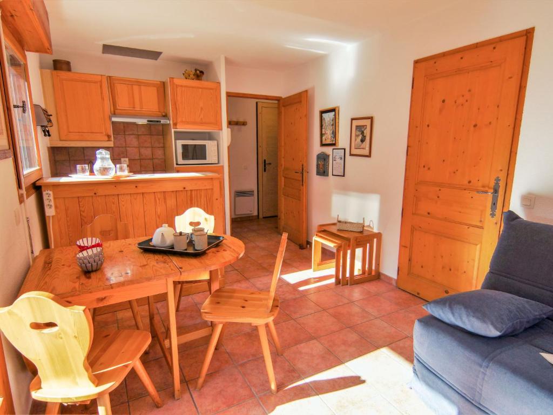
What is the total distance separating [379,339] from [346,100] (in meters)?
2.63

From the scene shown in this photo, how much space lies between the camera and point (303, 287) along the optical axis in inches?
127

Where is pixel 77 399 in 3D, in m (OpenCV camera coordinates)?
(-0.80, 0.78, 1.25)

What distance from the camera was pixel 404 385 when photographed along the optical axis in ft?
6.20

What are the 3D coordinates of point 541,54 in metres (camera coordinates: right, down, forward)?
(1.72, -0.99, 2.01)

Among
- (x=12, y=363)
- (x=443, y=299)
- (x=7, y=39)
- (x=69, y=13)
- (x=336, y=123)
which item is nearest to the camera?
(x=12, y=363)

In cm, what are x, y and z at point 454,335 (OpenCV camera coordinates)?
(89, 64, 155)

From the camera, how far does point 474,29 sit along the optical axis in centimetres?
236

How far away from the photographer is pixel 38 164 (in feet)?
9.91

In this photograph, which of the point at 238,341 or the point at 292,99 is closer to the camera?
the point at 238,341

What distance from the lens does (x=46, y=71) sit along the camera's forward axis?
3.50 metres

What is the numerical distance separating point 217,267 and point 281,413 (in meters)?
0.86

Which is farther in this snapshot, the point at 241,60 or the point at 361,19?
the point at 241,60

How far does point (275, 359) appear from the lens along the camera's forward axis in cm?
212

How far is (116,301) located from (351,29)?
3.11 meters

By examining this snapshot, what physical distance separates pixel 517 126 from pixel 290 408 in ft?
7.75

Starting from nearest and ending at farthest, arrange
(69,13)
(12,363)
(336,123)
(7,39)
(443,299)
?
(12,363), (443,299), (7,39), (69,13), (336,123)

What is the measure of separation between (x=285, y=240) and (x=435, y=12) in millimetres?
2386

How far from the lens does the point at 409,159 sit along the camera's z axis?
2.94 m

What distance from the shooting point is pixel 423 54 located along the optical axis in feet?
9.02

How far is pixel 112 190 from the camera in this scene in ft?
8.90

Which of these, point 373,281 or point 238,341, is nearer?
point 238,341

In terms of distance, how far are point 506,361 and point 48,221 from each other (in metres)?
3.15
